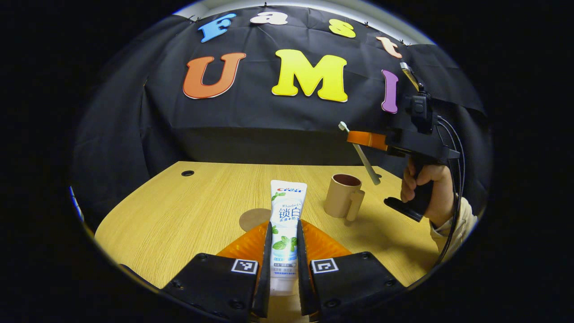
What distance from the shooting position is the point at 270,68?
1.560ft

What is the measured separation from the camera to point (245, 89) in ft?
1.601

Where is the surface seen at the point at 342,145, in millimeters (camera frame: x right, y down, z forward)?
(270, -104, 630)

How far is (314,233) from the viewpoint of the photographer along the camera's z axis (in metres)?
0.115

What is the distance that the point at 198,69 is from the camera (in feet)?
1.332

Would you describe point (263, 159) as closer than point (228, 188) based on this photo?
No

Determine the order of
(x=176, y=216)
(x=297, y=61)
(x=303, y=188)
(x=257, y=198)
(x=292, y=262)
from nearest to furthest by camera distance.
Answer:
1. (x=292, y=262)
2. (x=303, y=188)
3. (x=176, y=216)
4. (x=257, y=198)
5. (x=297, y=61)

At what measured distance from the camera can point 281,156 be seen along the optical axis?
2.010 feet

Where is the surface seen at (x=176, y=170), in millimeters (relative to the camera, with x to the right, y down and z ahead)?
(-428, 25, 445)

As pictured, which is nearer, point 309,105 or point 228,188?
point 228,188

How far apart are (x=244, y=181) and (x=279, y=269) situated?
1.229 ft

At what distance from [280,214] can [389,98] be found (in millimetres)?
806

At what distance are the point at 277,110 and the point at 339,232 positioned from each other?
1.695 feet

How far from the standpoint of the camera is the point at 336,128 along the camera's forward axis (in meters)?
0.587

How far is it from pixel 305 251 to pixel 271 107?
558mm

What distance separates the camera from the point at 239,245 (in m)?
0.093

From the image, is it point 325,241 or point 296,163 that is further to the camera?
point 296,163

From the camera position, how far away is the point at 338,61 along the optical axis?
1.553 feet

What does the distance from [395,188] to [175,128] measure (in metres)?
0.953

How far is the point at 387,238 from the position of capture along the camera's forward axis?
0.705 feet

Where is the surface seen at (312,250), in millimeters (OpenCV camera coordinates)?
(20, 72, 87)

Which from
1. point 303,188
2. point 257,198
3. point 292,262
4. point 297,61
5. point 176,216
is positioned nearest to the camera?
point 292,262

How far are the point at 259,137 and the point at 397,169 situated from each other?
2.481 feet
